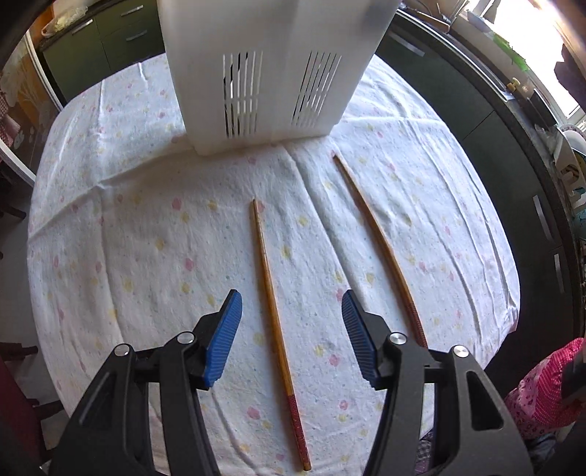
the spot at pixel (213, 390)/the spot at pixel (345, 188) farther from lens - The spot at pixel (345, 188).
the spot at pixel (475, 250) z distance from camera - 20.2 cm.
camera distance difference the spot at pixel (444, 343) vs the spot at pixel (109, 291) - 3.4 cm.
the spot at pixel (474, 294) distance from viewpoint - 18.4 cm.
